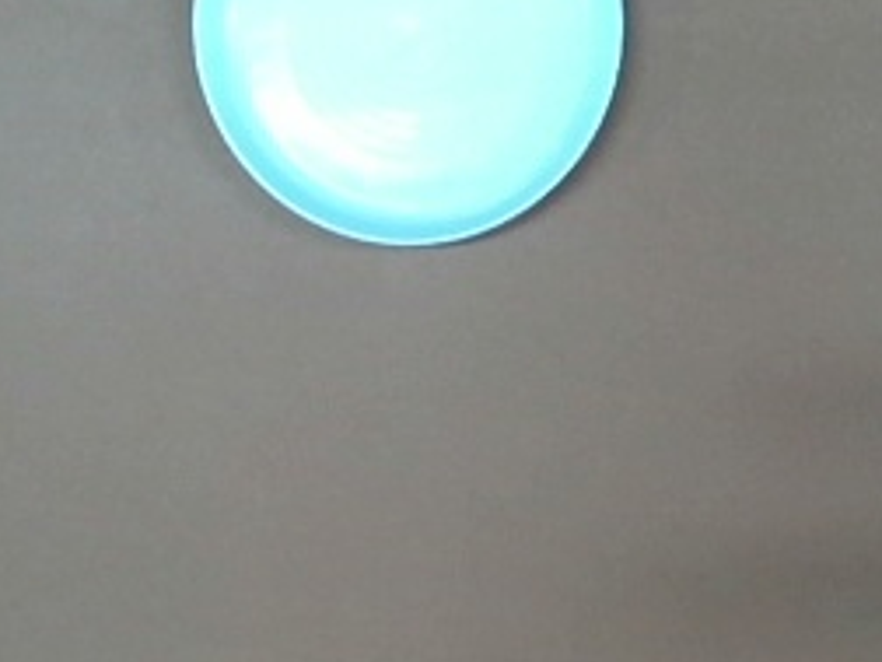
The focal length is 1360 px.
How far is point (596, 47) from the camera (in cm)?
58.6
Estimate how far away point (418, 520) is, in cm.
63.0
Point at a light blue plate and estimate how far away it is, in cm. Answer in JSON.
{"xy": [411, 5], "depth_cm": 59.2}
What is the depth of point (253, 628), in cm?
63.9
